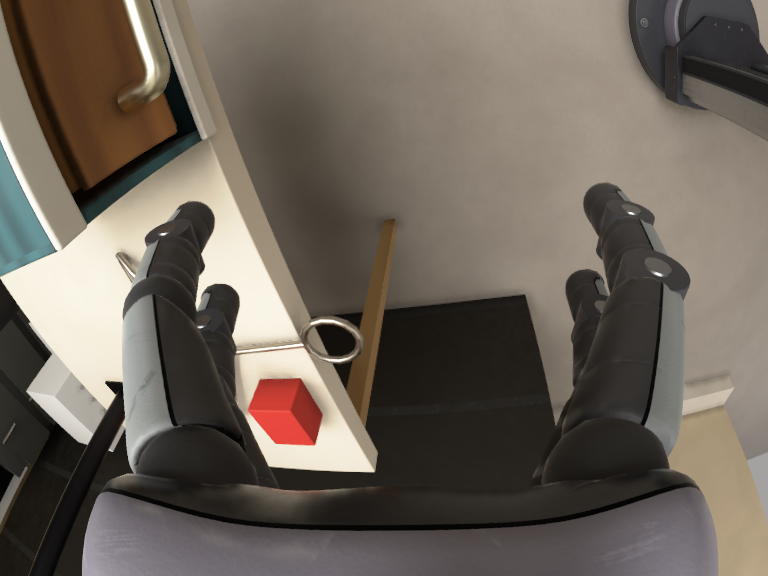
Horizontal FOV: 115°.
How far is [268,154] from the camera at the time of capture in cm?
107.3

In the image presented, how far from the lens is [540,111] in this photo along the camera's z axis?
0.906m

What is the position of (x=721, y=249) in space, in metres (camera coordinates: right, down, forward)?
(1.286, -0.147, 1.054)

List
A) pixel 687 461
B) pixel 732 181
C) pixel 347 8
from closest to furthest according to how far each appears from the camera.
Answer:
pixel 347 8 < pixel 732 181 < pixel 687 461

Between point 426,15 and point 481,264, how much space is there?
2.580ft

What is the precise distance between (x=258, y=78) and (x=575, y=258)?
1.141 metres

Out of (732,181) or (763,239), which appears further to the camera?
(763,239)

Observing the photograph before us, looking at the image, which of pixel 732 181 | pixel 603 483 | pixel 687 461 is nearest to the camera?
pixel 603 483

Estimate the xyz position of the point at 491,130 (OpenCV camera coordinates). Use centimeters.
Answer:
(29.5, -43.2, 96.2)

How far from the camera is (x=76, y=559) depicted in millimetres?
730

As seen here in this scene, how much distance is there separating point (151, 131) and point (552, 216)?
1.128 m

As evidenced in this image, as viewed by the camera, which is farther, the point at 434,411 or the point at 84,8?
the point at 434,411

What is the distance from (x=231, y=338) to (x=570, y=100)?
1069 millimetres

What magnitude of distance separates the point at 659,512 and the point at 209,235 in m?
0.138

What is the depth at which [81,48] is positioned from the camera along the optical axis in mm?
136

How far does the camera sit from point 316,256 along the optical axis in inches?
50.89

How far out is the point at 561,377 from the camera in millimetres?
1557

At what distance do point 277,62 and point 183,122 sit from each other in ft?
2.677

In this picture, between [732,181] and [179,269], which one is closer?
[179,269]

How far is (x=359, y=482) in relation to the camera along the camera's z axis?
88.6cm

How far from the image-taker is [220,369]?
109 millimetres

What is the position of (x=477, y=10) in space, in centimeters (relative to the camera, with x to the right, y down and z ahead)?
(23.4, -69.3, 76.2)

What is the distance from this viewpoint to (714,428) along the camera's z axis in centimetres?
140.7
